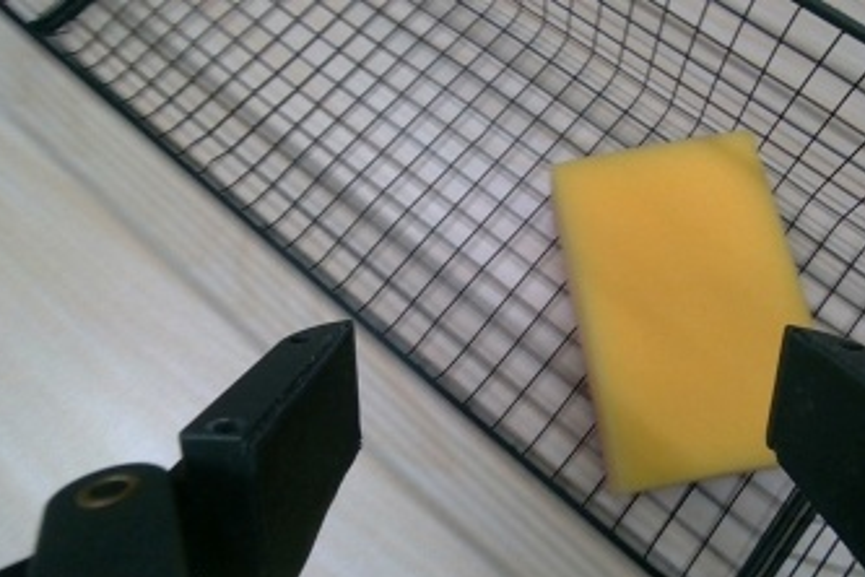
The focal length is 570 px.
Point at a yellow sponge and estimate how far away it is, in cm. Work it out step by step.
Location: (679, 305)
Edges: (659, 145), (724, 474)
Size in the image = sqrt((724 - 659)**2 + (474 - 145)**2) = 335 px
Real size ~ 10.9 cm
Depth = focal length * real size / size in the image = 570 * 10.9 / 335 = 18.5 cm
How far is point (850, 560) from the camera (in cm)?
18.0
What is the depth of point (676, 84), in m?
0.224
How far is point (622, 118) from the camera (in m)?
0.230
